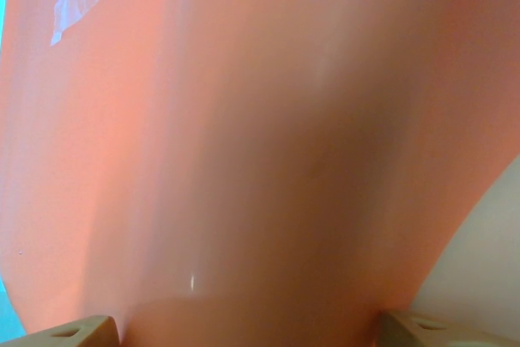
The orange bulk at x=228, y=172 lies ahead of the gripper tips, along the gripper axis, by 7 millimeters.
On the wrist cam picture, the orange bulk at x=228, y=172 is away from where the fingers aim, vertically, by 43 millimeters up.
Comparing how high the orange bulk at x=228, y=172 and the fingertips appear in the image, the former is higher.
